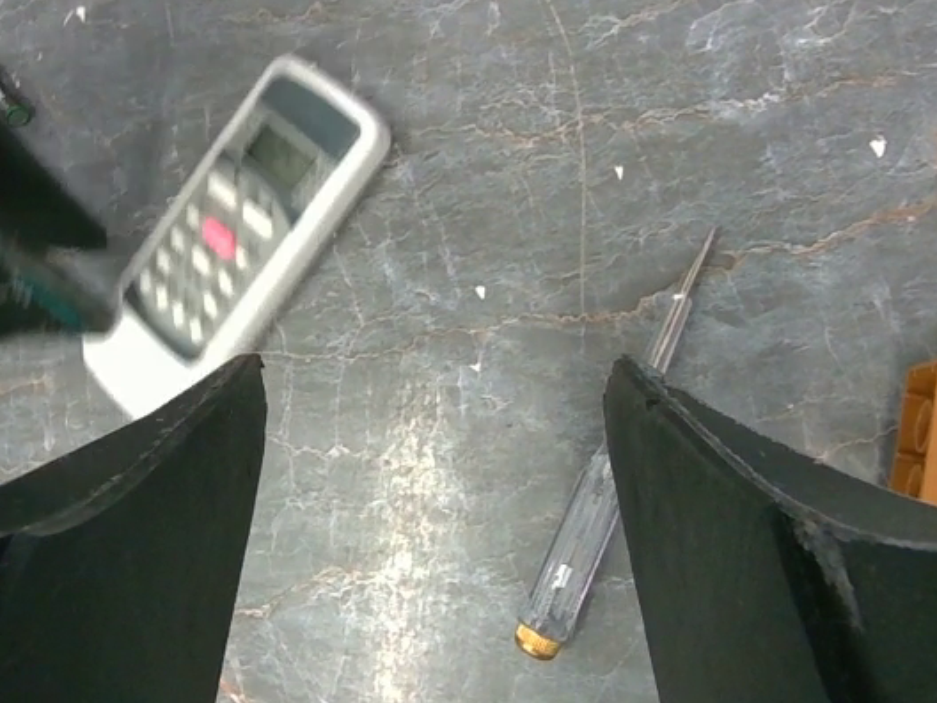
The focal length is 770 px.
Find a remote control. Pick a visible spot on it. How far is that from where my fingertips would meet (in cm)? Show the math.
Where the fingertips would meet: at (435, 369), depth ≈ 15.0 cm
Remote control: at (267, 199), depth ≈ 27.2 cm
Ahead = object depth - fingertip depth = 27.2 - 15.0 = 12.2 cm
Right of the fingertips ≈ -6.1 cm
Down from the fingertips ≈ -4.6 cm
Total distance = √(ahead² + right² + down²) = √(12.2² + (-6.1)² + (-4.6)²) = 14.4 cm
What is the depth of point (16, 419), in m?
0.300
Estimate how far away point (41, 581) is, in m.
0.065
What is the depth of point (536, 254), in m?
0.244
